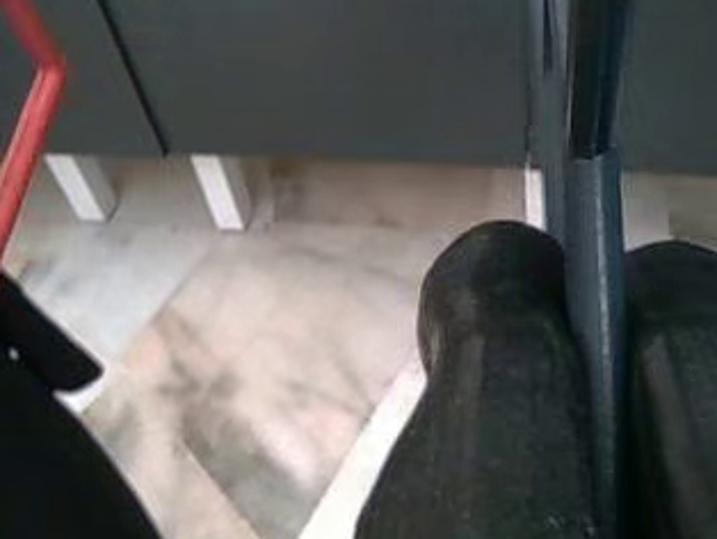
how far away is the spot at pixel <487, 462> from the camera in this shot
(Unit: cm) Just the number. 6.3
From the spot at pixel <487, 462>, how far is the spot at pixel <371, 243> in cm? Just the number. 107.4
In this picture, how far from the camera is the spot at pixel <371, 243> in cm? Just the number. 113.6
